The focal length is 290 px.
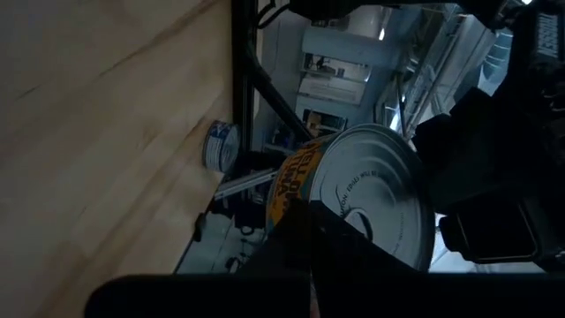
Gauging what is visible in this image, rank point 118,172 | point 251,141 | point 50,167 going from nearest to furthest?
point 50,167 < point 118,172 < point 251,141

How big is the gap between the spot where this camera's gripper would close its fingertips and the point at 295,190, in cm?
1.6

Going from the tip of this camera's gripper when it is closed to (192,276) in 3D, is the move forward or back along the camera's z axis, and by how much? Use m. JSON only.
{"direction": "back", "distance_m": 0.074}

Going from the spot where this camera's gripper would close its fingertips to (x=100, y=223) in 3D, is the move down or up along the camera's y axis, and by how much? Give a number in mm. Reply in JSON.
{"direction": "down", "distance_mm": 35}

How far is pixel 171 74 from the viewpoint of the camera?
30.4 centimetres

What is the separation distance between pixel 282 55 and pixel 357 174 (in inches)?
188.11

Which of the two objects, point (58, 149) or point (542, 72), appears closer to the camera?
point (542, 72)

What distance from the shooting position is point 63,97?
18.3 cm

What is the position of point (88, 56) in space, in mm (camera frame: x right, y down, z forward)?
(-134, -72, 194)

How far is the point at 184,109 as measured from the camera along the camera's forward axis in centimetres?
35.0

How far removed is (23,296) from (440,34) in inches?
201.46

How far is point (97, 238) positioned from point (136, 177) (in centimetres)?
6.5

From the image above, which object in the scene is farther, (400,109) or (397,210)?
(400,109)

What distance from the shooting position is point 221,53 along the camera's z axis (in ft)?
1.391

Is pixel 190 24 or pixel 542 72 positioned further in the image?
pixel 190 24

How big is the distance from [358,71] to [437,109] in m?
1.637

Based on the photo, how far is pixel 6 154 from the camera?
0.517ft

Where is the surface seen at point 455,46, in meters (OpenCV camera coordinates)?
(2.357, -1.585, 3.887)

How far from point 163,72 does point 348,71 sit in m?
5.595

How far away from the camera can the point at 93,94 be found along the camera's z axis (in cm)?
20.6

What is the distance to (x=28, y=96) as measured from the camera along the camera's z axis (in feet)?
0.529

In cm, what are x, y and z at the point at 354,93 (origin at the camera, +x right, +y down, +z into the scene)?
(137.2, -134.3, 559.6)

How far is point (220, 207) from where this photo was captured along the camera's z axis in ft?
2.397

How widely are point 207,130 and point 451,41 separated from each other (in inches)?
184.59

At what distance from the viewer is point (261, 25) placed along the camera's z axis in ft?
1.567

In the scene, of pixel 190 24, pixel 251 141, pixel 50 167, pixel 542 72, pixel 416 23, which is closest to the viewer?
pixel 542 72

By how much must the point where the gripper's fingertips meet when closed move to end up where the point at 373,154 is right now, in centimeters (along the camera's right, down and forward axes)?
(3.8, -2.3, 4.3)
